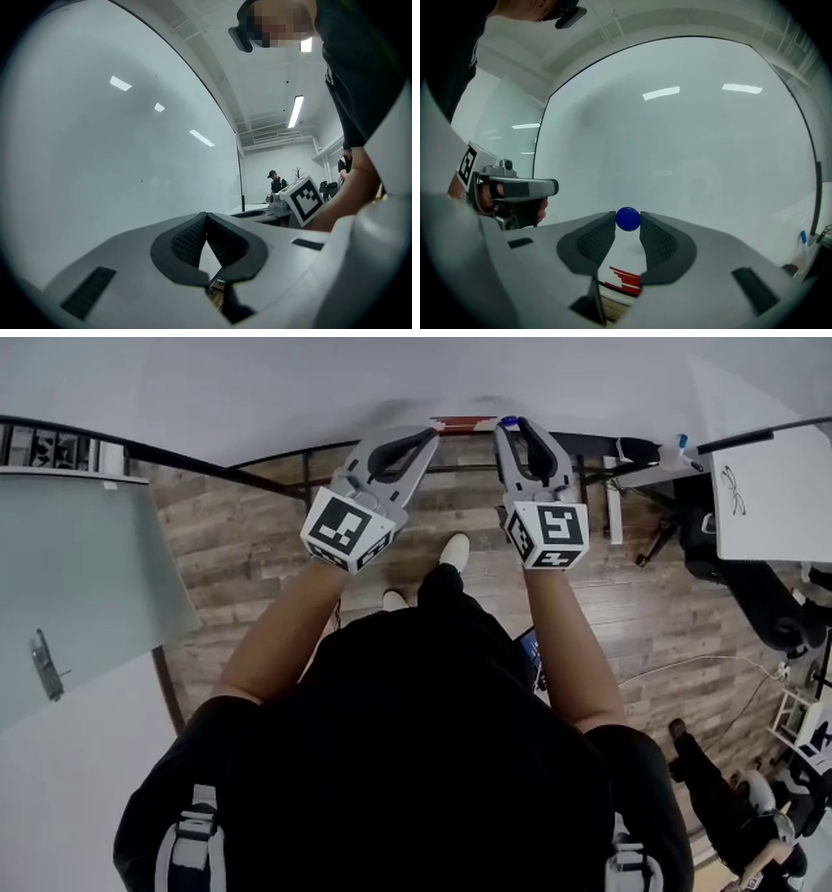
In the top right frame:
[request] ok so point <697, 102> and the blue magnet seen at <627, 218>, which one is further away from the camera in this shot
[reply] Point <697, 102>.
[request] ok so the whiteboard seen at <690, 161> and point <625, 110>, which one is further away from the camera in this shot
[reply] Point <625, 110>.
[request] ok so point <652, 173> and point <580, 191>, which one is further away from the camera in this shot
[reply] Point <580, 191>.
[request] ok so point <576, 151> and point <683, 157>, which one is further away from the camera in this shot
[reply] Point <576, 151>.
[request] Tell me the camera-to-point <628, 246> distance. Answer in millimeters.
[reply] 171 millimeters.
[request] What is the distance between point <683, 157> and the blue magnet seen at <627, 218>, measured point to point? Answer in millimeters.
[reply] 138 millimeters.
